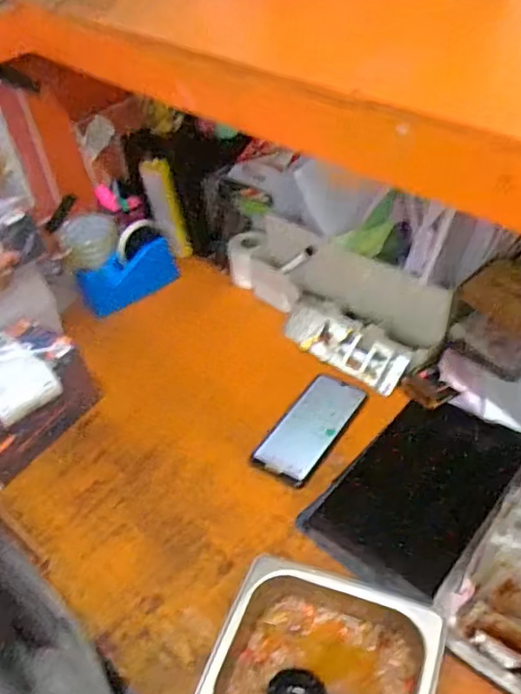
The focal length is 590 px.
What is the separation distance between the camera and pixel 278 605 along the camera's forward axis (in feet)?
1.732

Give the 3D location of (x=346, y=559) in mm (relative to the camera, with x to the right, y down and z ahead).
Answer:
(93, 229, 618)

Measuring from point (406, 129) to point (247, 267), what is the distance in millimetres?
519

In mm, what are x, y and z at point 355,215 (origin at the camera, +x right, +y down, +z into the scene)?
(136, -186, 878)

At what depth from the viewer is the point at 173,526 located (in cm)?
67.2

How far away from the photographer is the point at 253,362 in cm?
88.3

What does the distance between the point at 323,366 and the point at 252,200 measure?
341 mm

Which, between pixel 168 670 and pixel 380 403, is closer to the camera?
pixel 168 670

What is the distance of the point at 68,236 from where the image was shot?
3.208ft

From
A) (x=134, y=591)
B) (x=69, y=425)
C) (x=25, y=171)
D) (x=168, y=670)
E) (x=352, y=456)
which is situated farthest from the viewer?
(x=25, y=171)

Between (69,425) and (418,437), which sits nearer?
(418,437)

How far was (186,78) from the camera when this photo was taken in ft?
2.168

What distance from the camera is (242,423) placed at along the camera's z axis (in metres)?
0.787

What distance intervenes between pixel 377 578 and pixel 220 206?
0.680 metres

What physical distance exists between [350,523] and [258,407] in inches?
8.65

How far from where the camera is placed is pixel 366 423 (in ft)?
2.458

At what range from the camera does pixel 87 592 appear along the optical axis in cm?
62.4

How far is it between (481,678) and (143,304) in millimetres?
737

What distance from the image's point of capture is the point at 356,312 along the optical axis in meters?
0.871

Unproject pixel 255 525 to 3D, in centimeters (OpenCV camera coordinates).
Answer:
(-0.6, 20.5, 66.2)

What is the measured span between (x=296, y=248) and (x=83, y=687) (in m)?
0.883

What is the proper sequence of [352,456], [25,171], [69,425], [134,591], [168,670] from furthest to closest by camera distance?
[25,171] → [69,425] → [352,456] → [134,591] → [168,670]

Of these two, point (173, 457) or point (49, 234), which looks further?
point (49, 234)
